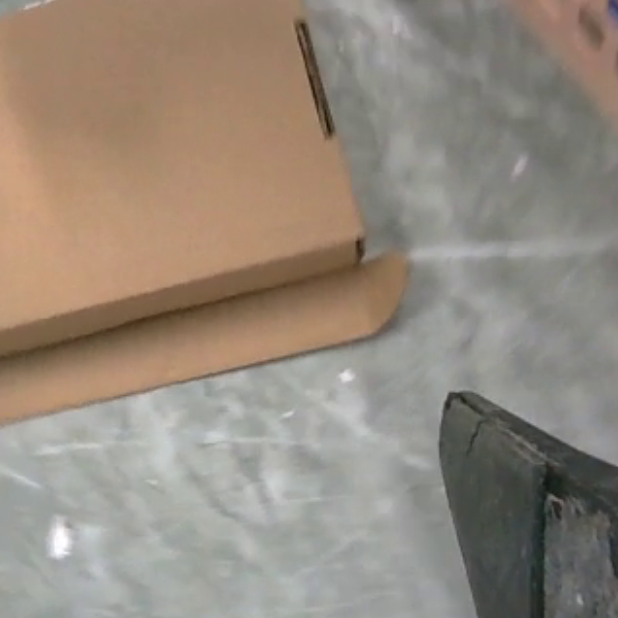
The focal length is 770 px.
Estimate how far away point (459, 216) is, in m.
0.300
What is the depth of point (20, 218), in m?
0.295
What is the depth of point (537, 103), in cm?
30.2
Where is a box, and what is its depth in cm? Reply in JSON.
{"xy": [100, 203], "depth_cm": 29.1}
